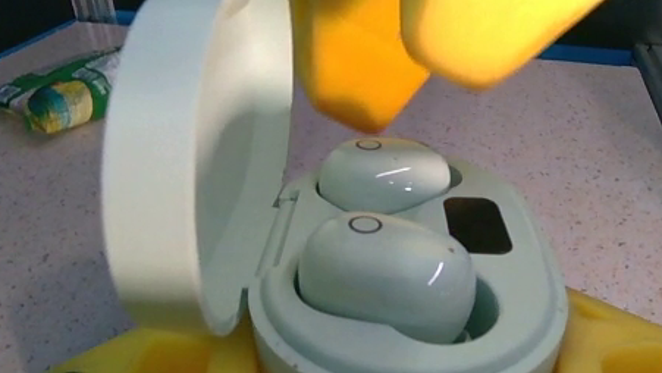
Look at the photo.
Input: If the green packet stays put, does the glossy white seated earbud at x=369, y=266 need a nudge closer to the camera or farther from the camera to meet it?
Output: farther
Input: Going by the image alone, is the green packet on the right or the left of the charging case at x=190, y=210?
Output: left
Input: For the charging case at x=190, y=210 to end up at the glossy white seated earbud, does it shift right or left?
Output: right
